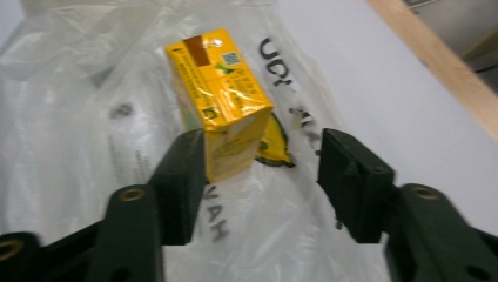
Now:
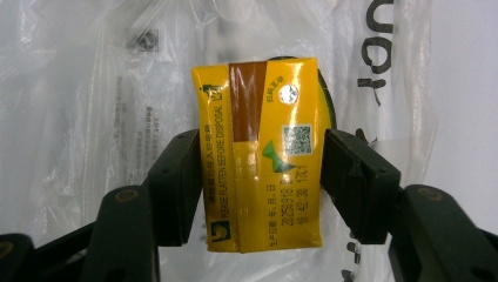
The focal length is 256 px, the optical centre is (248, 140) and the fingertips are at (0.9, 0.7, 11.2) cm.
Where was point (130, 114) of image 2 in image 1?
[124, 157]
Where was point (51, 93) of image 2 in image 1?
[61, 154]
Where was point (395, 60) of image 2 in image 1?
[290, 66]
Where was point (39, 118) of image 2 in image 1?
[56, 172]
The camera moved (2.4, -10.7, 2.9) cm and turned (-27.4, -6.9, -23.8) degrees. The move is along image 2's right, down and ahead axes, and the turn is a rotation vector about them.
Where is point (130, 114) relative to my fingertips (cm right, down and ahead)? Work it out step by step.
Match in image 1: (124, 157)
Lens distortion: small
With the camera's turn undone = (124, 157) rotated by (27.4, 6.9, 23.8) degrees = (177, -18)
Parallax in y = -18 - 114 = -132 px
Pixels from centre = -18 - 140 = -158 px
Depth = (focal length * move down - pixels from centre * move ahead) / parallax = (256 * (-10.7) - (-158) * 2.9) / (-132) = (-2739.2 - (-458.2)) / (-132) = -2281 / (-132) = 17.3 cm
Right of the camera = (x - centre x) * depth / focal length = (130 - 248) * 17.3 / 256 = -8.0 cm
Down from the camera = (y - centre y) * depth / focal length = (114 - 140) * 17.3 / 256 = -1.8 cm
Offset = (right, down, depth) - fingertips = (-8.0, -1.8, 17.3) - (0.9, 0.7, 11.2) = (-8.9, -2.5, 6.1) cm
Would closing now pinch that exact spot? no
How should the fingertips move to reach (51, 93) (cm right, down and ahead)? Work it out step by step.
Match in image 1: (61, 154)
Lens distortion: small
With the camera's turn undone = (61, 154) rotated by (27.4, 6.9, 23.8) degrees = (116, -49)
Parallax in y = -49 - 93 = -142 px
Pixels from centre = -49 - 140 = -189 px
Depth = (focal length * move down - pixels from centre * move ahead) / parallax = (256 * (-10.7) - (-189) * 2.9) / (-142) = (-2739.2 - (-548.1)) / (-142) = -2191.1 / (-142) = 15.4 cm
Right of the camera: about -12.0 cm
Down from the camera: about -2.9 cm
Offset = (right, down, depth) - fingertips = (-12.0, -2.9, 15.4) - (0.9, 0.7, 11.2) = (-12.9, -3.6, 4.2) cm
Would closing now pinch that exact spot? no
